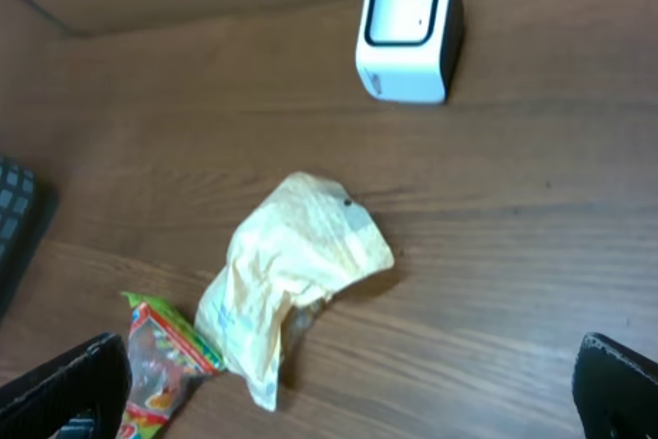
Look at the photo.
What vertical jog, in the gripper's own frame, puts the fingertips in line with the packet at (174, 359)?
24.6 centimetres down.
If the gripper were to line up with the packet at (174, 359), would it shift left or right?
Left.
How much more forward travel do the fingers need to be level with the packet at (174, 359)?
~24.5 centimetres.
